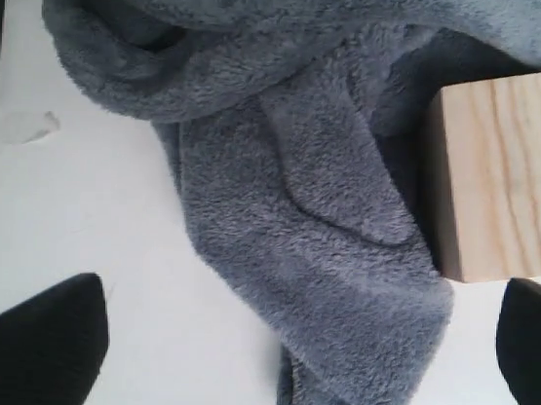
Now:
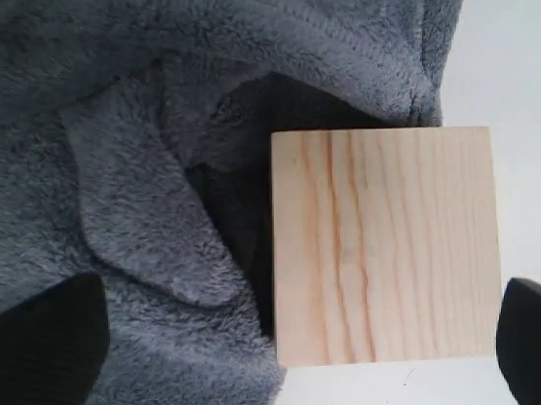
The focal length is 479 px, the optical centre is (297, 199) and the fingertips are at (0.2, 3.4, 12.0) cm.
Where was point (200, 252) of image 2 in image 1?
[384, 197]
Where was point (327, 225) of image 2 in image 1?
[496, 161]
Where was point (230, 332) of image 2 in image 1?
[412, 264]
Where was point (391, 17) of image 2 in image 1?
out of view
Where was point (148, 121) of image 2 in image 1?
[343, 89]
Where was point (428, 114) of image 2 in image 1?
out of view
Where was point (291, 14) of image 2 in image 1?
out of view
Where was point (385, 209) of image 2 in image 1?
out of view
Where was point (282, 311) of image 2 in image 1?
[463, 237]
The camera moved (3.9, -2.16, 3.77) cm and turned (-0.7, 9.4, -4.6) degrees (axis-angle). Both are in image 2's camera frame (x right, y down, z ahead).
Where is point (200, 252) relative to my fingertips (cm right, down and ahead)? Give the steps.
In image 1: (384, 197)
Lens distortion: small
With the camera's turn undone = (384, 197) rotated by (0.7, -9.4, 4.6) degrees = (305, 195)
Disparity in x = 305 - 200 = 105 px
Pixels from centre = 305 - 297 = 8 px
Depth = (focal length × move right - pixels from centre × move ahead) / disparity = (479 × 3.9 - 8 × 3.77) / 105 = (1868.1 - 30.16) / 105 = 1837.94 / 105 = 17.5 cm
Right of the camera = (x - centre x) × depth / focal length = (200 - 297) × 17.5 / 479 = -3.5 cm
Down from the camera = (y - centre y) × depth / focal length = (252 - 199) × 17.5 / 479 = 1.9 cm
Offset = (right, down, depth) - fingertips = (-3.5, 1.9, 17.5) - (0.2, 3.4, 12.0) = (-3.7, -1.5, 5.5) cm
Would the fingertips close on that exact spot? no
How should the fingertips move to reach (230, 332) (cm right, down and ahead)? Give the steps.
In image 1: (412, 264)
Lens distortion: small
With the camera's turn undone = (412, 264) rotated by (0.7, -9.4, 4.6) degrees = (326, 262)
Disparity in x = 326 - 230 = 96 px
Pixels from centre = 326 - 297 = 29 px
Depth = (focal length × move right - pixels from centre × move ahead) / disparity = (479 × 3.9 - 29 × 3.77) / 96 = (1868.1 - 109.33) / 96 = 1758.77 / 96 = 18.3 cm
Right of the camera = (x - centre x) × depth / focal length = (230 - 297) × 18.3 / 479 = -2.6 cm
Down from the camera = (y - centre y) × depth / focal length = (332 - 199) × 18.3 / 479 = 5.1 cm
Offset = (right, down, depth) - fingertips = (-2.6, 5.1, 18.3) - (0.2, 3.4, 12.0) = (-2.8, 1.7, 6.3) cm
Would the fingertips close on that exact spot? no
